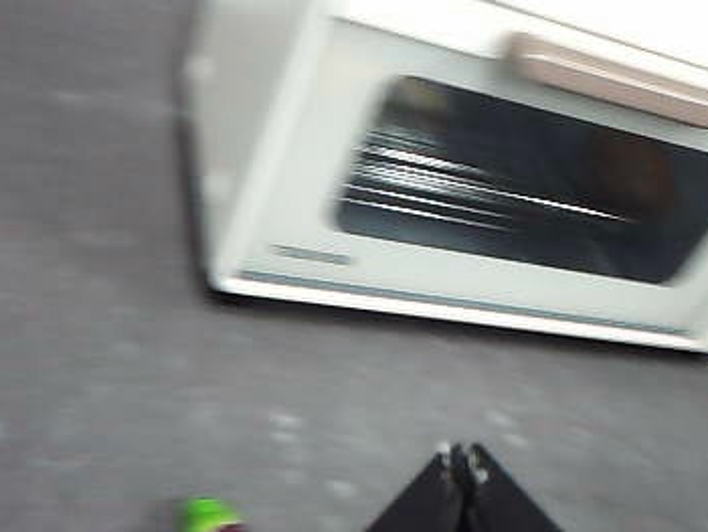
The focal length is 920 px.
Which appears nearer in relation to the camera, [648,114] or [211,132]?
[648,114]

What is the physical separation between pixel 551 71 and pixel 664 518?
0.815ft

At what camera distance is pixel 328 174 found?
0.422 metres

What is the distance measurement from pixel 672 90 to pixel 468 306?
16.4 centimetres

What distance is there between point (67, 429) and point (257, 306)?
130 millimetres

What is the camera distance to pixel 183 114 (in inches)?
24.38

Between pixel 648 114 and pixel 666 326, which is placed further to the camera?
pixel 666 326

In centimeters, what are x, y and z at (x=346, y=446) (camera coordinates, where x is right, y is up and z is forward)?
(-0.3, -8.5, 43.5)

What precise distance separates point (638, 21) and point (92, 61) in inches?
14.57

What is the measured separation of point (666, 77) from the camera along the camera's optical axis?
41.2 cm

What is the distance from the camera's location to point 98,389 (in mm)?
414

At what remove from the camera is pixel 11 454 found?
1.226 feet

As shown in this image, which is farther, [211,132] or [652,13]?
[211,132]

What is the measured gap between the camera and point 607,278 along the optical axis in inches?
19.95

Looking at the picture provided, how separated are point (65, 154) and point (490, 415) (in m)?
0.279

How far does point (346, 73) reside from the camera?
1.276ft

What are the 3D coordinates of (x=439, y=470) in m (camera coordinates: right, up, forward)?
(0.011, -0.027, 0.119)

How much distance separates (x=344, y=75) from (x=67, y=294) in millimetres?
173

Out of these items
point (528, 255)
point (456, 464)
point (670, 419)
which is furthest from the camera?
point (670, 419)

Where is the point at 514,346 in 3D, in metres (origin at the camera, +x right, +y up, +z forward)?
(0.097, -0.049, 0.545)

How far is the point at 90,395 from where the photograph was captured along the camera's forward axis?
1.343ft

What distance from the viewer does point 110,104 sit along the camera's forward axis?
1.972 ft

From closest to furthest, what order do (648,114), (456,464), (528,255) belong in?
(456,464)
(648,114)
(528,255)
